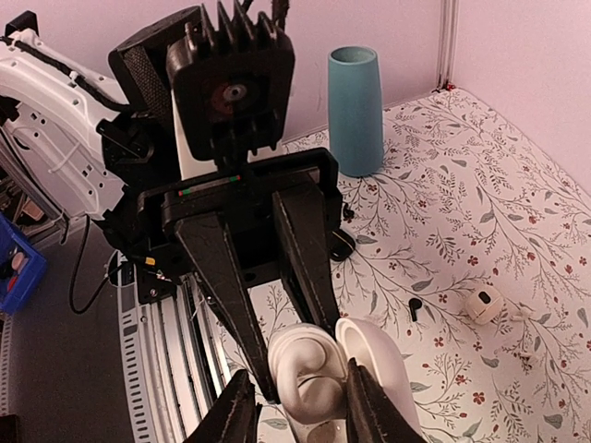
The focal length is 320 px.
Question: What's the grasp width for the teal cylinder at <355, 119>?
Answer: 82 mm

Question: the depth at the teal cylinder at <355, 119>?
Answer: About 454 mm.

